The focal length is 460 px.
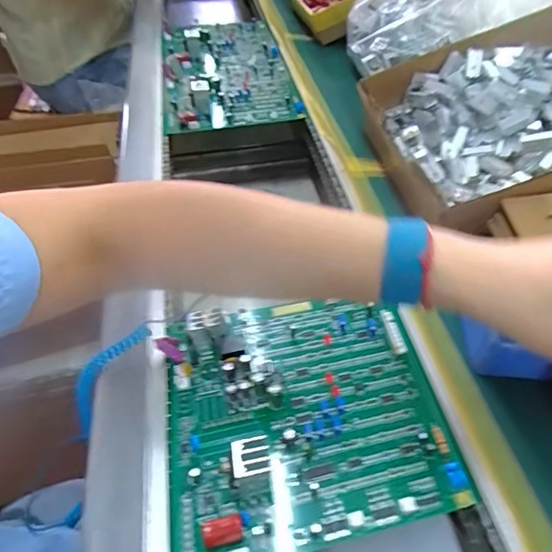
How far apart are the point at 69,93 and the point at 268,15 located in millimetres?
632

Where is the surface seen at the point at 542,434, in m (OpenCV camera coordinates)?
(0.183, 0.108, 0.308)

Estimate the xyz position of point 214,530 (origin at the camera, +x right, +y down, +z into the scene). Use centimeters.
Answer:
(-3.3, 14.5, 28.1)

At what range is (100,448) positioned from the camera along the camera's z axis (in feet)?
1.088

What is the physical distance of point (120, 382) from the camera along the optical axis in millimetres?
352

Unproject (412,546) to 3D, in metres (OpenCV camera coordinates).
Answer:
(0.103, 0.200, 0.351)

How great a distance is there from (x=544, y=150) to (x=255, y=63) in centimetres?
47.6

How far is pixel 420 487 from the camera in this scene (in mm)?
299

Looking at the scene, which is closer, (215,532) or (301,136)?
(215,532)

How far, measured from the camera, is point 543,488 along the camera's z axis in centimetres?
29.0

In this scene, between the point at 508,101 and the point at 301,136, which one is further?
the point at 301,136

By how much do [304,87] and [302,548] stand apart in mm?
557

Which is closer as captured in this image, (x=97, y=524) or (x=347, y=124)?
(x=97, y=524)

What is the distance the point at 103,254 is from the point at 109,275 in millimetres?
13

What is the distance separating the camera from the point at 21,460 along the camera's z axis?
0.854m

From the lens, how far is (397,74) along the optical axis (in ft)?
1.677

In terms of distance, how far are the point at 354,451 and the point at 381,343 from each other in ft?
0.286

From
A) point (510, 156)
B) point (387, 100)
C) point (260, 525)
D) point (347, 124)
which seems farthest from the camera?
point (347, 124)

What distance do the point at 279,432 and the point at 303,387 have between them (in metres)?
0.036

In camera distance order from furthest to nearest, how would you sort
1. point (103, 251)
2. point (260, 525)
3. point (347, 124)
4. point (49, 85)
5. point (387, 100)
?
point (49, 85), point (347, 124), point (387, 100), point (260, 525), point (103, 251)

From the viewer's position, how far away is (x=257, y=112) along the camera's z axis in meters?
0.618

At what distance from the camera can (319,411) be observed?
33.5cm

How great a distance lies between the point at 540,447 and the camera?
30.3 centimetres
